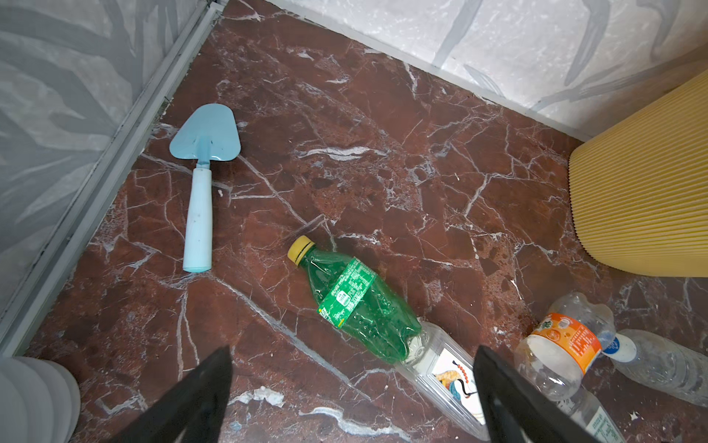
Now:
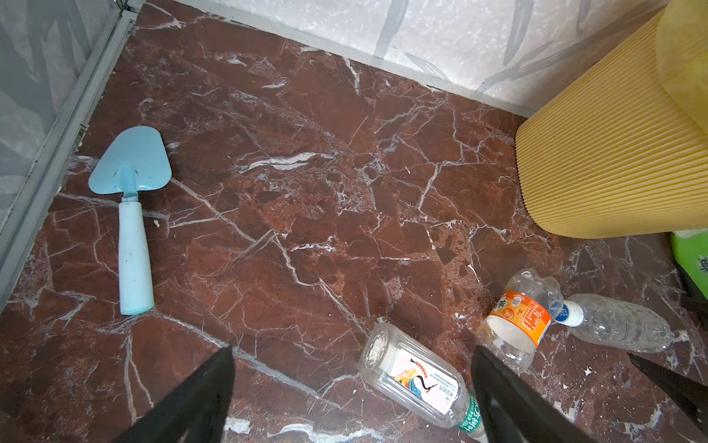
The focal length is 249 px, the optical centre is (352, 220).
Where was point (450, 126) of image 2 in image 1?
[503, 140]
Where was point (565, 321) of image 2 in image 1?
[615, 355]
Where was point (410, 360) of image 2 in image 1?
[453, 362]
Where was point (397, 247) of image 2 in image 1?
[441, 250]
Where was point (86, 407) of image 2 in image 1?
[141, 351]
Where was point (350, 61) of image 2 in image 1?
[409, 66]
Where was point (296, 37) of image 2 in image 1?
[361, 40]
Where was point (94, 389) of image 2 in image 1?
[150, 336]
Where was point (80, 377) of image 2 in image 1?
[139, 322]
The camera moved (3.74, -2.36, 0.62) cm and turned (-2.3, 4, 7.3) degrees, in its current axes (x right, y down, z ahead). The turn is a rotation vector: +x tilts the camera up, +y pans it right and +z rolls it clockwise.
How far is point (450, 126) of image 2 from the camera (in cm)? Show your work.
Match in image 1: (503, 140)
Lens distortion: small
Corrected for the turn = (503, 140) rotated by (2.3, -4, -7.3) degrees = (471, 115)
Parallax in x = 471 − 450 = 21 px
Pixels from centre = 471 − 352 = 119 px
Depth = (focal length × move right − pixels from centre × move ahead) / parallax = (249 × 3.74 − 119 × 0.62) / 21 = (931.26 − 73.78) / 21 = 857.48 / 21 = 40.8 cm
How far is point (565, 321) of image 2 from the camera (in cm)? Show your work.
Match in image 1: (615, 355)
Lens distortion: small, but non-square pixels can throw off triangulation
Depth ≈ 33.2 cm
